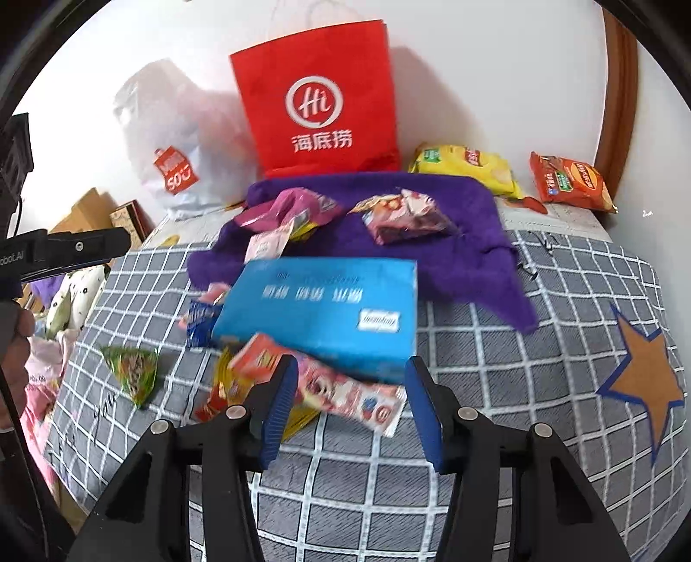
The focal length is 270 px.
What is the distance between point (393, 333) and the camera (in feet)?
0.551

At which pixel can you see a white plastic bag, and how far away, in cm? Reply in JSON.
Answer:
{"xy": [172, 142], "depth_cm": 31.2}

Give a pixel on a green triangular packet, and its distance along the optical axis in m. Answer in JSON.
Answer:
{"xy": [131, 367], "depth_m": 0.197}

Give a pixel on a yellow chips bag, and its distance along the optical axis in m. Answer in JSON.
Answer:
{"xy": [470, 168], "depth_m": 0.354}

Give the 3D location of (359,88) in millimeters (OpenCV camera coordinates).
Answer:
(13, -276, 280)

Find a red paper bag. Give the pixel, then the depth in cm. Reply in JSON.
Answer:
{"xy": [319, 99], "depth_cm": 30.2}

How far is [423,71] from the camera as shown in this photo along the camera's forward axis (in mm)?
324

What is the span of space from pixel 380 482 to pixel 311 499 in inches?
1.96

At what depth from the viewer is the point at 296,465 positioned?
0.163 metres

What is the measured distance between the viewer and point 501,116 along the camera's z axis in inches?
13.75

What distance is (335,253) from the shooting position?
0.989 ft

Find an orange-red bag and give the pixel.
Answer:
(570,181)

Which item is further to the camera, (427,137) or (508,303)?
(427,137)

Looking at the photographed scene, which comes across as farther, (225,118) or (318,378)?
(225,118)

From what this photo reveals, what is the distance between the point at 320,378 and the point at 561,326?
0.229 meters

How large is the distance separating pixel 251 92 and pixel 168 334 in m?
0.357

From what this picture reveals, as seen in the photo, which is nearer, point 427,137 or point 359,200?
point 359,200

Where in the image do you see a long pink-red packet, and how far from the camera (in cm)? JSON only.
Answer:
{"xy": [345, 389], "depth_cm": 16.8}

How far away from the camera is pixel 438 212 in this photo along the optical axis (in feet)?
0.855

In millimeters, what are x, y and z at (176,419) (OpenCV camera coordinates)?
(-163, 118, 190)

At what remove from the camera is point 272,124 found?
34.0 centimetres

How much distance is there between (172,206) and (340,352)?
0.483 metres

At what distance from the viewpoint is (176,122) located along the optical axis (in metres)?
0.285
